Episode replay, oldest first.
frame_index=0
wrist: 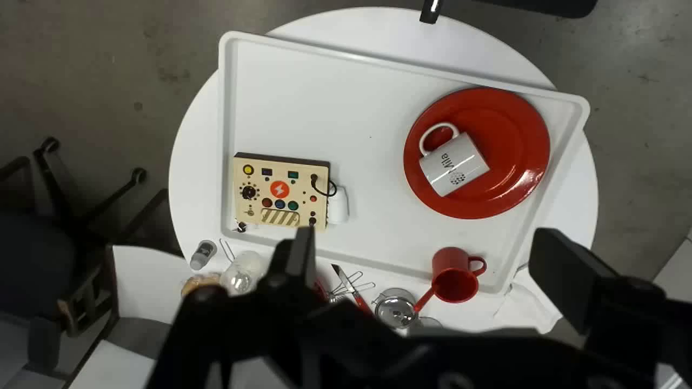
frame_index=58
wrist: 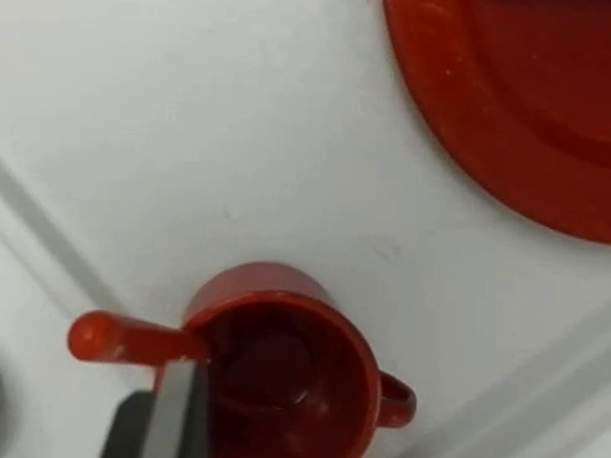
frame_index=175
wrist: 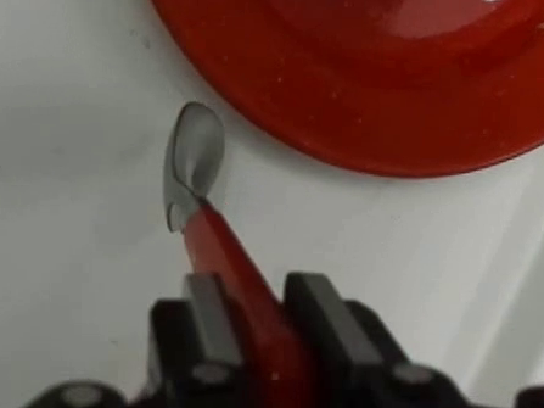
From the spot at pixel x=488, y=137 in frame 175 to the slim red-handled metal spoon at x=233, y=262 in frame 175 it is 211 mm.
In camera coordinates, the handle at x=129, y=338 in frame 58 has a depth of 282 mm.
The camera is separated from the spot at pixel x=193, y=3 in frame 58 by 406 mm.
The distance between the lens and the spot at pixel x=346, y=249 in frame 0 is 891 mm.
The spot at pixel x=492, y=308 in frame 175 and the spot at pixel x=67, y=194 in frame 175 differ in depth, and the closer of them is the spot at pixel x=67, y=194 in frame 175.
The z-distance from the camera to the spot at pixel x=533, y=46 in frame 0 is 1337 mm.
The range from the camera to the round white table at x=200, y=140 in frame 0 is 844 mm.
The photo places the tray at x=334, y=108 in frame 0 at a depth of 754 mm.
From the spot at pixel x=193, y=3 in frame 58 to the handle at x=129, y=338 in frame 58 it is 183 mm.
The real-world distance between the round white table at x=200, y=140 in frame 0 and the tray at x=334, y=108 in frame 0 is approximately 306 mm.
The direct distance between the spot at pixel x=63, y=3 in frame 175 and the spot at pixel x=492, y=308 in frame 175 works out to 227 mm.
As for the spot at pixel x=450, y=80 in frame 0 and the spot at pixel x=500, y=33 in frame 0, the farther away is the spot at pixel x=500, y=33 in frame 0.
